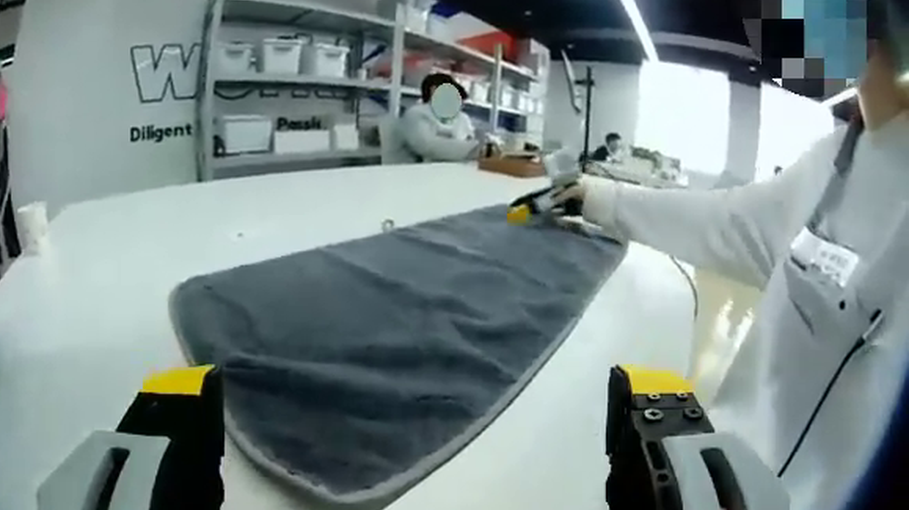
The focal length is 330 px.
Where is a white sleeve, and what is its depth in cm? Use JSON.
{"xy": [423, 138], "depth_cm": 175.9}
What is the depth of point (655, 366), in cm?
22.6
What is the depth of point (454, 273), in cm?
40.4
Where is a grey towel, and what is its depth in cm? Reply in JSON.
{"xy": [369, 352], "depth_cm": 25.1}
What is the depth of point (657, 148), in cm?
464.8
